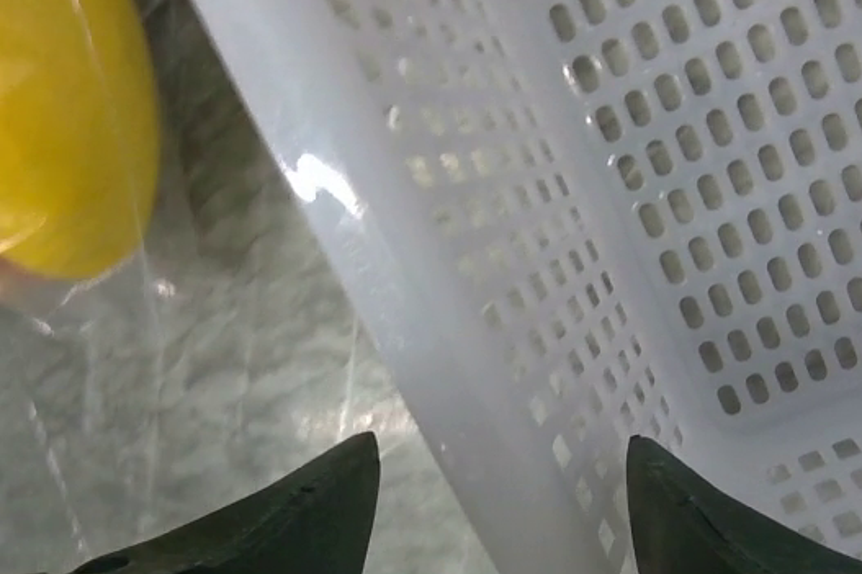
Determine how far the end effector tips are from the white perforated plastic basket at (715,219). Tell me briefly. Roughly 10.7cm.
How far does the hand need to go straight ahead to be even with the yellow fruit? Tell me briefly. Looks like 7.3cm.
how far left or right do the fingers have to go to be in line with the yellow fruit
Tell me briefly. It's 10.9cm to the left.
